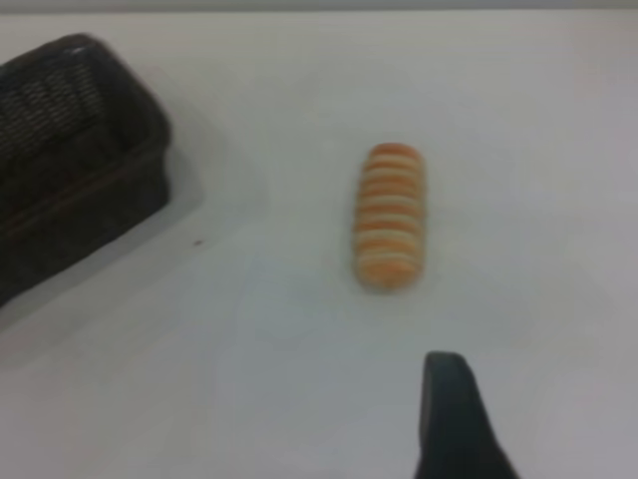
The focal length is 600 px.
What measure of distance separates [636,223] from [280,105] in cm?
36.7

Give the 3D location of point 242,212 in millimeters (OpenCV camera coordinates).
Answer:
(-69, -31, 590)

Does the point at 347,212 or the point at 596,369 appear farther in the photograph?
the point at 347,212

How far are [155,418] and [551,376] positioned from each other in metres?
0.318

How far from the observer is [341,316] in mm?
524

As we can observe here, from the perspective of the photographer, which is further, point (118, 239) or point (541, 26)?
point (541, 26)

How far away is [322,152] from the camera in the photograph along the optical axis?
0.619 meters

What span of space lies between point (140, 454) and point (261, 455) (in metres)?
0.097

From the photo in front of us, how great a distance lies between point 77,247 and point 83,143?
0.437 feet

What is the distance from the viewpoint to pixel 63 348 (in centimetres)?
53.3

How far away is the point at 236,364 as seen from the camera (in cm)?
51.1

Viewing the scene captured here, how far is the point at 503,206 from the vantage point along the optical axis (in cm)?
56.7

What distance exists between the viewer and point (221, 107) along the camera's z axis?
664 mm

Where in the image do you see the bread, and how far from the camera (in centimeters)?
(390, 215), 51.9 centimeters

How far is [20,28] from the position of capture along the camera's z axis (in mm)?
764

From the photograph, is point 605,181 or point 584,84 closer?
point 605,181

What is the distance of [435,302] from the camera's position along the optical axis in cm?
52.3

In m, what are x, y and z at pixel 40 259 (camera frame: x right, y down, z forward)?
(-0.237, 0.014, 0.531)
